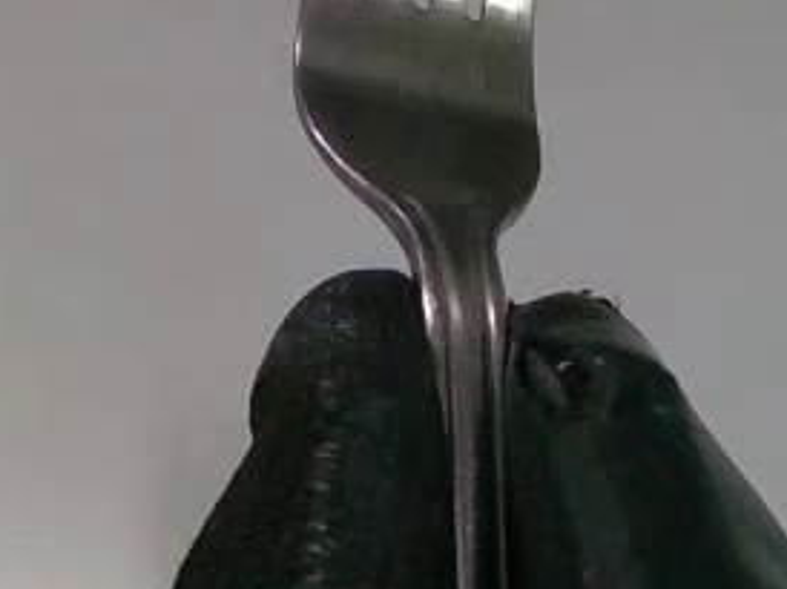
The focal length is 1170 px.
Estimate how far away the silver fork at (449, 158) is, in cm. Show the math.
Real size ≈ 2.2 cm
Opposite edges: (319, 150), (537, 165)
Size in the image = sqrt((537 - 319)^2 + (165 - 150)^2) = 219 px
Depth = focal length * real size / size in the image = 1170 * 2.2 / 219 = 11.8 cm
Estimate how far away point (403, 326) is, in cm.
8.8
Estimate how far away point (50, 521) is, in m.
0.274
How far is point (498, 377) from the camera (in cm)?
9.2
